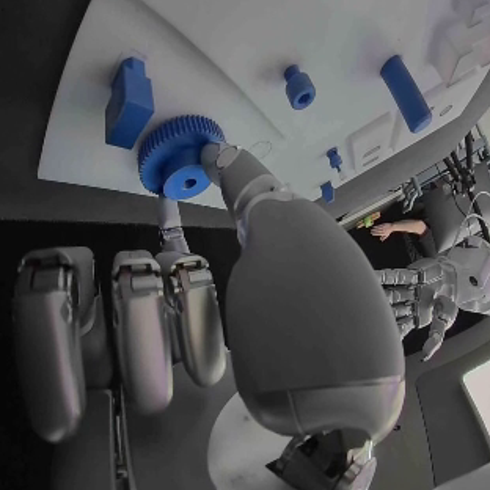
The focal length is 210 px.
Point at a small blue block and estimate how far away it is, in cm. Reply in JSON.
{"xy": [126, 99], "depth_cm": 6.1}
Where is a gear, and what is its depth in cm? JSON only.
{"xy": [182, 154], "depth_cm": 12.4}
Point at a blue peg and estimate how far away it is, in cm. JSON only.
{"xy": [300, 88], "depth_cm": 8.1}
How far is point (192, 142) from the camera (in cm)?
12.0
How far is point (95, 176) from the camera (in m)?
0.122
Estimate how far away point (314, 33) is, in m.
0.070
